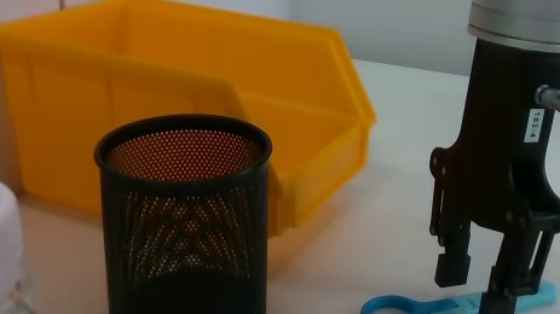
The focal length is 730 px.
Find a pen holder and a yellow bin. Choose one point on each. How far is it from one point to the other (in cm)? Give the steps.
Pen holder: at (165, 191), depth: about 32.2 cm
Yellow bin: at (92, 68), depth: about 43.6 cm
Gap in the image plane: about 9.6 cm
Depth gap = 43.6 - 32.2 = 11.4 cm
Total distance = sqrt(gap in the image plane^2 + depth gap^2) = sqrt(9.6^2 + 11.4^2) = 14.9 cm
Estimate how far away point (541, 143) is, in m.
0.342
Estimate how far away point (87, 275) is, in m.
0.427
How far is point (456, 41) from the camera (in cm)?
85.8
